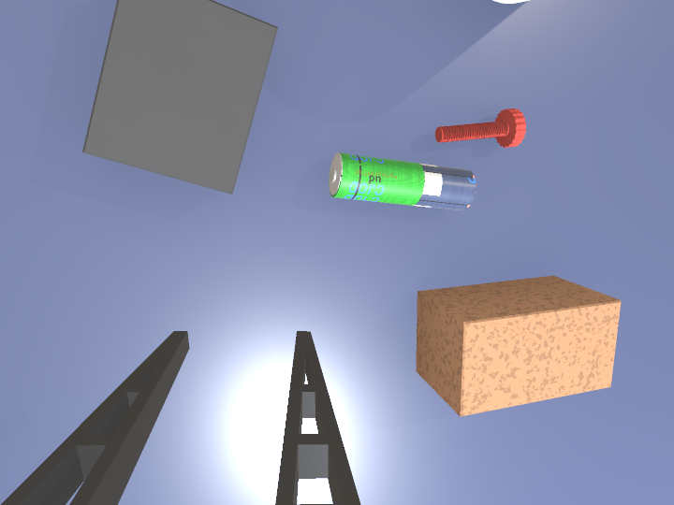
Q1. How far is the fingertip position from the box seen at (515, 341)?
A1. 14.4 cm

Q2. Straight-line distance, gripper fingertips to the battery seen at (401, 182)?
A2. 11.9 cm

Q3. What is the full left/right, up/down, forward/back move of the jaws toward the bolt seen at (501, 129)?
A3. right by 11.2 cm, then up by 4.4 cm, then forward by 12.7 cm

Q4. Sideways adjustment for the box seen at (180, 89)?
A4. left by 3.2 cm

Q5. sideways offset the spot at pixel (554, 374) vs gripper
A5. right by 13.7 cm

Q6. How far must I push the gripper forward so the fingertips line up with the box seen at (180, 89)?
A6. 7.6 cm

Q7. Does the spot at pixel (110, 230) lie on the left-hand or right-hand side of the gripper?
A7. left

